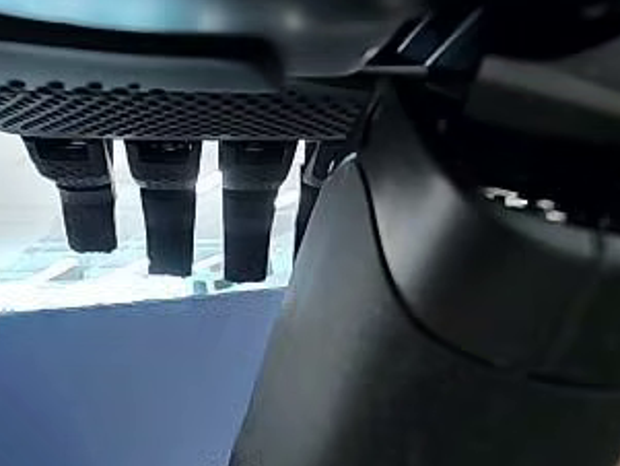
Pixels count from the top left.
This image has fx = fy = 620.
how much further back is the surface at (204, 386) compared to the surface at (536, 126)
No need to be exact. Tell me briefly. Just about 3 inches.
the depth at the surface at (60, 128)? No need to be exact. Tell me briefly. Around 4 inches.
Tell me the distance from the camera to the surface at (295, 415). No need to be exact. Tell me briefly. Looks like 3 inches.
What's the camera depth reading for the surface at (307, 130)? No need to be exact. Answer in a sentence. It's 4 inches away.
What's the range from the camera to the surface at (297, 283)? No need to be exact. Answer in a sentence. The camera is 3 inches from the surface at (297, 283).
